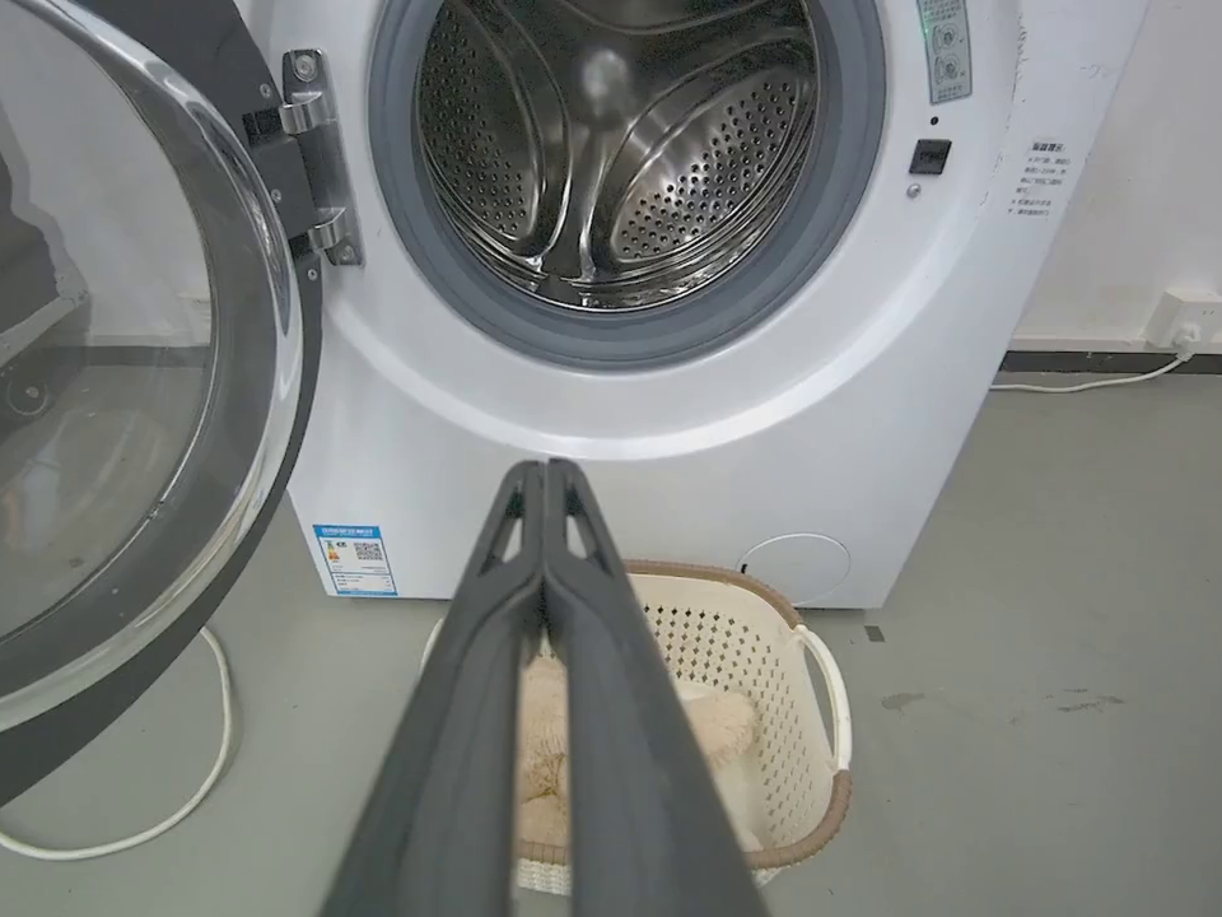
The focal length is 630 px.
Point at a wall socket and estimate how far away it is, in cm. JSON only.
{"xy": [1192, 307], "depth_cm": 96.3}
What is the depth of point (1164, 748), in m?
0.565
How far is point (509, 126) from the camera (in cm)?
74.0
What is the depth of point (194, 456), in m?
0.337
